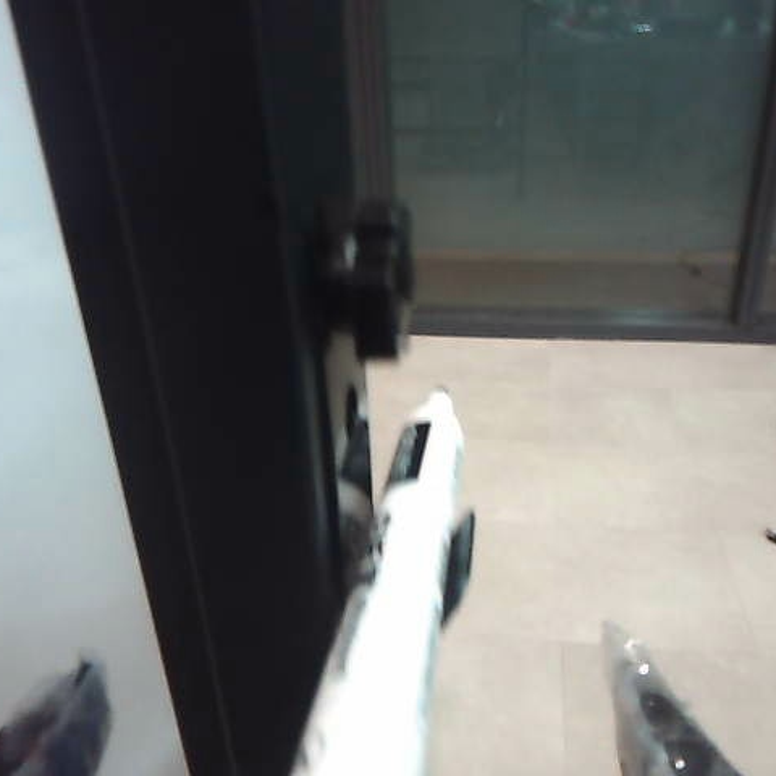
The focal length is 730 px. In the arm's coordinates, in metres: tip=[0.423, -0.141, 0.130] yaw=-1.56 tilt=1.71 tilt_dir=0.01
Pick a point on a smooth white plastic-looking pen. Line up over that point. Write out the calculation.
Smooth white plastic-looking pen: at (393, 632)
Where the gripper would land: (358, 687)
Offset right in the picture ≈ 0.004 m
Offset up in the picture ≈ 0.010 m
Picture right, in the arm's axes = (cos(yaw), sin(yaw)) = (cos(-1.56), sin(-1.56)) = (0.011, -1.000)
Picture up, in the arm's axes = (-sin(yaw), cos(yaw)) = (1.000, 0.011)
Move = offset right * picture right + offset up * picture up = 0.004 * (0.011, -1.000) + 0.010 * (1.000, 0.011) = (0.010, -0.004) m
Goal = tip + move = (0.423, -0.141) + (0.010, -0.004) = (0.433, -0.145) m
Length of the move = sqrt(0.010^2 + (-0.004)^2) = 0.011 m
Lined up to begin with (within 0.02 m)? 0.011 < 0.02, so yes
